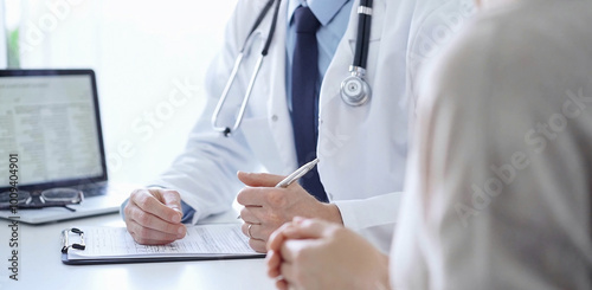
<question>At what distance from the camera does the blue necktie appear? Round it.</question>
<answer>5 feet</answer>
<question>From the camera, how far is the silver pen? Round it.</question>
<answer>5 feet</answer>
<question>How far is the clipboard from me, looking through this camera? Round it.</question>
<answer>5 feet</answer>
